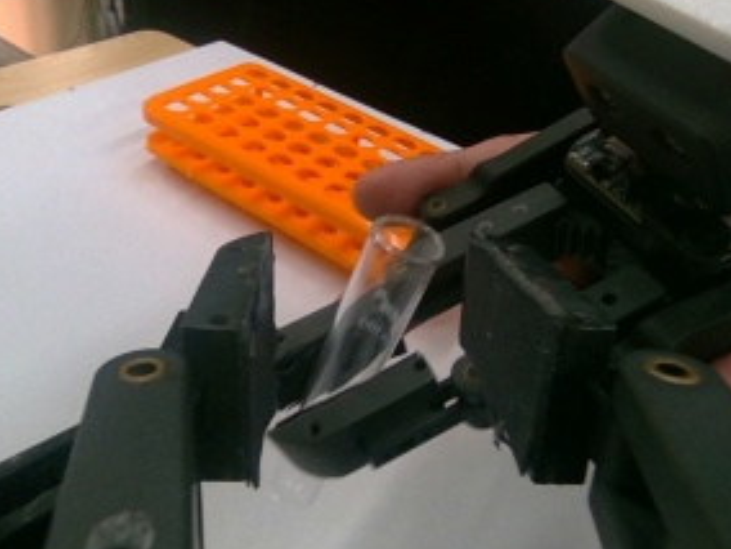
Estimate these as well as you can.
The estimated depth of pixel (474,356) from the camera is 10 cm.
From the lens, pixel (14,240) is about 31 cm away.
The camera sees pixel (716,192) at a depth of 12 cm.
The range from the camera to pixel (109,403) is 6 cm.
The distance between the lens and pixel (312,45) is 125 cm.
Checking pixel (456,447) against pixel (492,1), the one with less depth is pixel (456,447).
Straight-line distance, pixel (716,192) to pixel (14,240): 33 cm.
